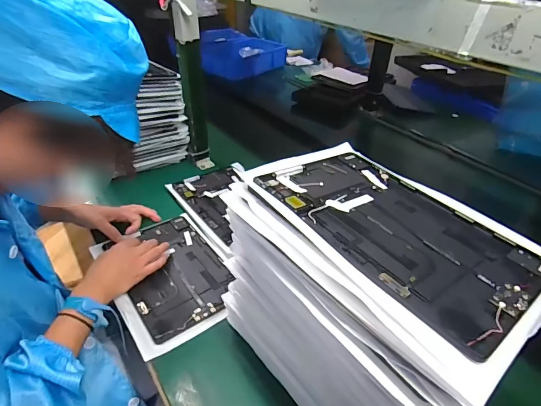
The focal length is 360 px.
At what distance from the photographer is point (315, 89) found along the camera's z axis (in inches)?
59.23

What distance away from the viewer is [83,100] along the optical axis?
0.425 metres

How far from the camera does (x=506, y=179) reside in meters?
1.011

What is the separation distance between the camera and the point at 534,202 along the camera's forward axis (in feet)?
3.145

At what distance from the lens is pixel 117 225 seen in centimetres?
72.0

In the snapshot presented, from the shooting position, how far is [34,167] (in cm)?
46.9

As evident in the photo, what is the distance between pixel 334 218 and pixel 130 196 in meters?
0.700

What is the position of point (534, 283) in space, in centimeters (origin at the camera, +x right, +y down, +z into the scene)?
(22.7, 6.9, 30.2)

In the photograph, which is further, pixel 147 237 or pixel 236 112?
pixel 236 112

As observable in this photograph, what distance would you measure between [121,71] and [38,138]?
13.1 cm

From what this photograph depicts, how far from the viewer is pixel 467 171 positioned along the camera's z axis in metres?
1.097

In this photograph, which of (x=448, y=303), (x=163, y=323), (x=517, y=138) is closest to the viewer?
(x=448, y=303)

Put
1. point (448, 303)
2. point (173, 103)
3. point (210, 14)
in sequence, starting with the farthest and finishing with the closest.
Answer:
1. point (210, 14)
2. point (173, 103)
3. point (448, 303)

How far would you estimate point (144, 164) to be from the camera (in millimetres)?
908

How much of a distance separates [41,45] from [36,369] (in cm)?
38.1

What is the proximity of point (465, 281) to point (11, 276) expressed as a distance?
0.555 metres

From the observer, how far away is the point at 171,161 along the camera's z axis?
3.145 feet

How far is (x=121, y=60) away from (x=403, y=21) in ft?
1.108

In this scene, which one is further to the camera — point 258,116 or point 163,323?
point 258,116

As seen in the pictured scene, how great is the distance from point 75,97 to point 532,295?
0.502m

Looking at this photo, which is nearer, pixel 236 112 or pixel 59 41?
pixel 59 41

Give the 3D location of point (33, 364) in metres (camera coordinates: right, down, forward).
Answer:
(-0.295, 0.200, 0.455)

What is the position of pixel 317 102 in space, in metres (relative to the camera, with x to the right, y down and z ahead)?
(0.195, -0.412, 1.451)
